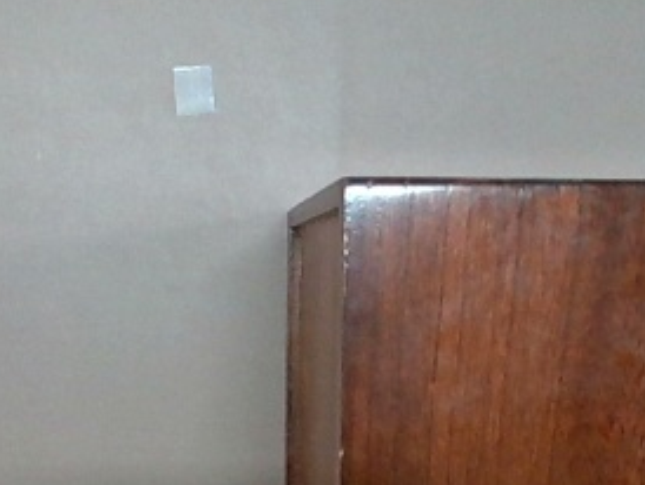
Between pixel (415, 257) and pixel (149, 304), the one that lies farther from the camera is pixel (149, 304).
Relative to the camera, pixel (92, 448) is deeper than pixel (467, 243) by 6.8 inches.
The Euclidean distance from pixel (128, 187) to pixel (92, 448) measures 6.6 inches.
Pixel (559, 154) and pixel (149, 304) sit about 10.8 inches from each other.
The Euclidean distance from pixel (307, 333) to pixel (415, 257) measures 5.1 inches.
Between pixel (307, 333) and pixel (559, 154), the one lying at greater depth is pixel (559, 154).
